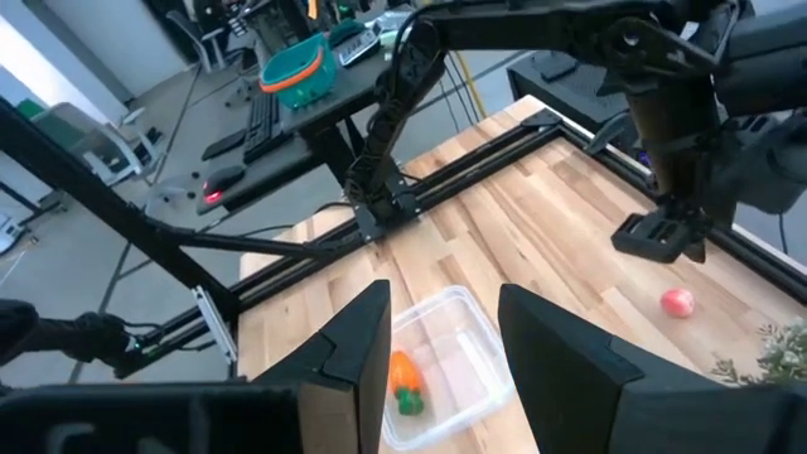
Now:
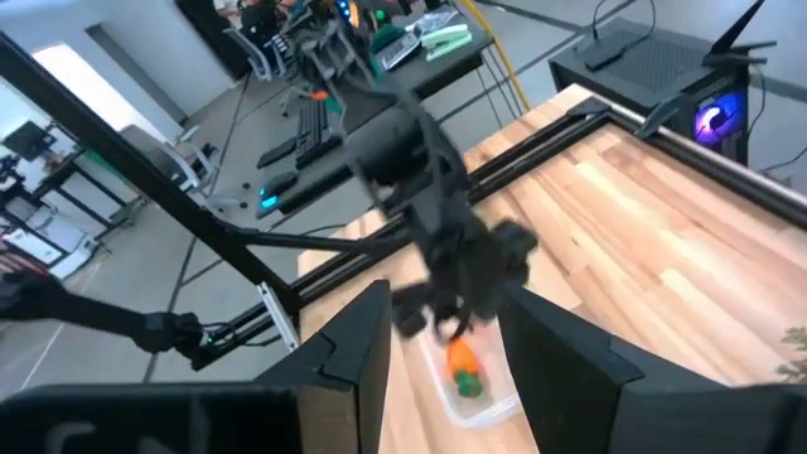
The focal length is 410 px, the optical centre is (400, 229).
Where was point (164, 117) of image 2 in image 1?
[107, 96]
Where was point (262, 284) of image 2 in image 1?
[198, 288]
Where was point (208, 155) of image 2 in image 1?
[154, 141]
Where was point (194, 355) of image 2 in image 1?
[116, 362]
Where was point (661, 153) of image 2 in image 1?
[607, 170]
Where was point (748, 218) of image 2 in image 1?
hidden
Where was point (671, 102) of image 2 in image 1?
[618, 121]
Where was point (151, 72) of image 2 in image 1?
[93, 46]
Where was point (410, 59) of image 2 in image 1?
[367, 57]
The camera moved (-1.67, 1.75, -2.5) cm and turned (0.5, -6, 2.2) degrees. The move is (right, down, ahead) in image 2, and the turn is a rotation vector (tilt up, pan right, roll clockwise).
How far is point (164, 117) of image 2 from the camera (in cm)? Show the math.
Same point in image 1: (107, 96)
Lens distortion: small
Without the rotation = (107, 96) rotated by (-0.5, 6, -2.2) degrees = (164, 118)
Parallax in y = 118 - 117 = 1 px, too small to triangulate
Depth by eye: about 540.6 cm
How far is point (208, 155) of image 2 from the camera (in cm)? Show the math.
Same point in image 1: (154, 141)
Lens distortion: small
Without the rotation = (154, 141) rotated by (-0.5, 6, -2.2) degrees = (207, 158)
Parallax in y = 158 - 155 = 3 px, too small to triangulate
Depth by eye: about 375.5 cm
